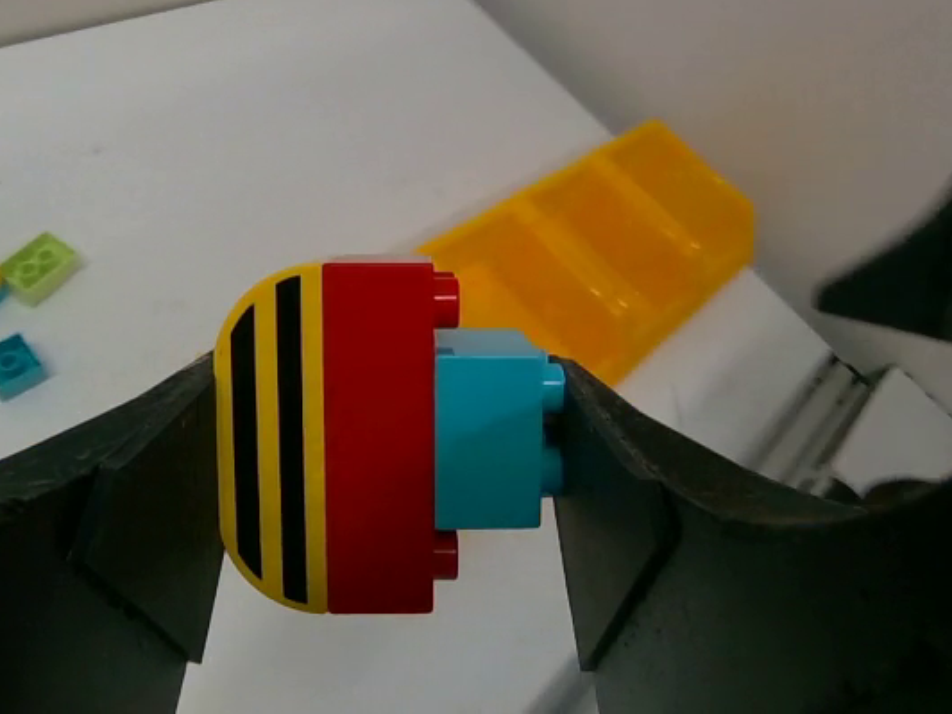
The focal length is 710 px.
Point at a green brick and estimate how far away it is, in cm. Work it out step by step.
Location: (40, 265)
Endpoints: (11, 290), (71, 245)
Apparent span = √((71 − 11)² + (290 − 245)²) = 75 px
Actual span ≈ 5.2 cm
Depth = focal length × actual span / apparent span = 710 × 5.2 / 75 = 49.2 cm
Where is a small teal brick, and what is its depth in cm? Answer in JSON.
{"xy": [8, 367], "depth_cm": 46.0}
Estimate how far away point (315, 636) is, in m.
0.447
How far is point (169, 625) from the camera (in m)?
0.102
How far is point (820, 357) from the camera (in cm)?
73.9
